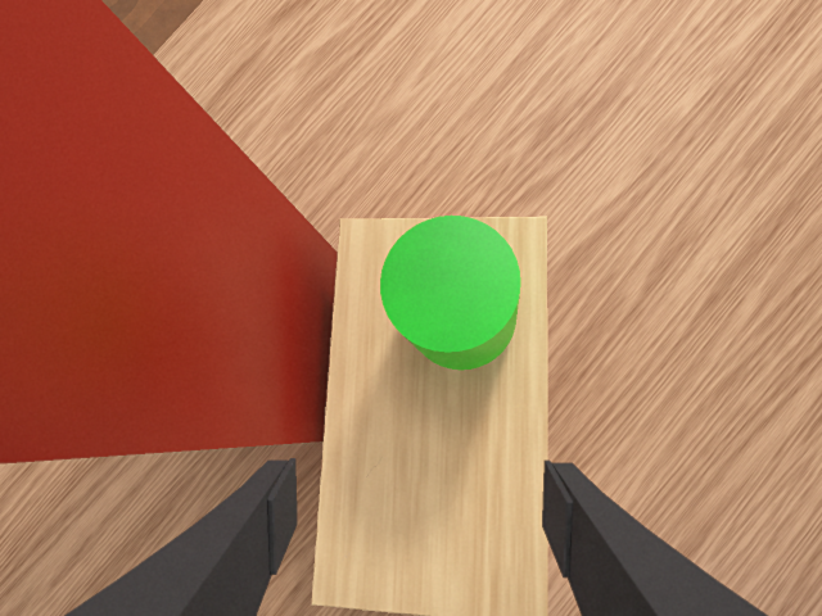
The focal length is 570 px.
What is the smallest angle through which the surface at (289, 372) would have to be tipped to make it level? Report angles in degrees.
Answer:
approx. 90°
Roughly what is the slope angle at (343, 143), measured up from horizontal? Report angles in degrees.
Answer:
approx. 0°
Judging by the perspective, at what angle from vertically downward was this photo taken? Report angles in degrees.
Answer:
approx. 15°
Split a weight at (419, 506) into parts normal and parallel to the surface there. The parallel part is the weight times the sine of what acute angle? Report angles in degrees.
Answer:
approx. 0°
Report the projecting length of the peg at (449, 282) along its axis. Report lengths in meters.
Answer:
approx. 0.051 meters
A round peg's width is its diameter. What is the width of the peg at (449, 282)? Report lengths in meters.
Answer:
approx. 0.041 meters
